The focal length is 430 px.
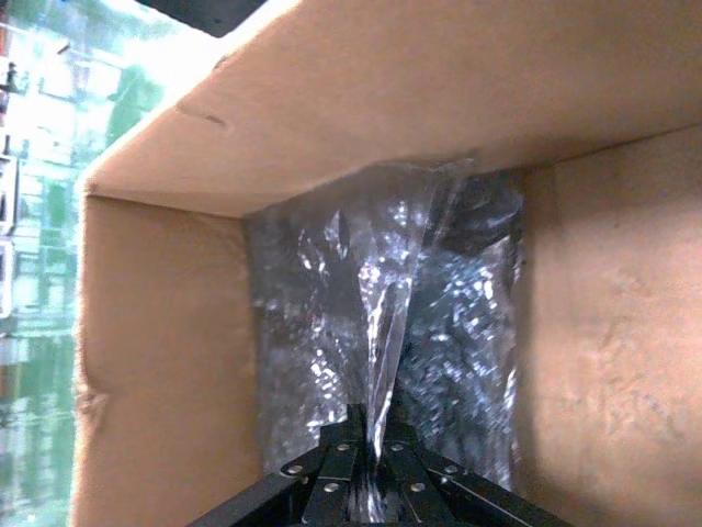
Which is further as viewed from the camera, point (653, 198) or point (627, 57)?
point (653, 198)

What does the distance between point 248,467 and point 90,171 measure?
195mm

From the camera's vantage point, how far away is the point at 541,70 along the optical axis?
0.440 ft

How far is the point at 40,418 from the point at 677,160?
4.877 meters

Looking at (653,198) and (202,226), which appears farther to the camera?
(202,226)

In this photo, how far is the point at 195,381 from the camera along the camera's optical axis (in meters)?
0.252

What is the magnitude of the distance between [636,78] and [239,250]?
0.228m

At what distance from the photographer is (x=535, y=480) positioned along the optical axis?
0.203 m

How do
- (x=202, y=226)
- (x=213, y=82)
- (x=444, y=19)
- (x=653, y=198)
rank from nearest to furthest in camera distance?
(x=444, y=19) → (x=213, y=82) → (x=653, y=198) → (x=202, y=226)

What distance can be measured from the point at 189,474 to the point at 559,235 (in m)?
0.237

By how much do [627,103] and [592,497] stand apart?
0.164 metres

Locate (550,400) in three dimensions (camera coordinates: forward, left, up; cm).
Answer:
(20.1, -9.5, -6.5)

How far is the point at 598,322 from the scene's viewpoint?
0.190 metres

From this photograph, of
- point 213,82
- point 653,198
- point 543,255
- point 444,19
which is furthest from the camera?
point 543,255

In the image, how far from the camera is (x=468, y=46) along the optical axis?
121 mm

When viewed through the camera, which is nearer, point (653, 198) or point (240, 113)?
point (240, 113)

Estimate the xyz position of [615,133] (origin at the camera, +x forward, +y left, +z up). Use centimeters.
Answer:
(17.9, -11.2, 5.4)

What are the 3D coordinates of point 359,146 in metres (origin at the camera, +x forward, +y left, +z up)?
(0.187, -0.005, 0.050)

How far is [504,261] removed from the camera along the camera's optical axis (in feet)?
0.658

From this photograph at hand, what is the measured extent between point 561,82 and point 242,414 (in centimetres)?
24.6

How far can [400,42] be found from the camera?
118 millimetres

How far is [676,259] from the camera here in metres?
0.173

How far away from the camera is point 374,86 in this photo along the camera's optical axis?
140mm
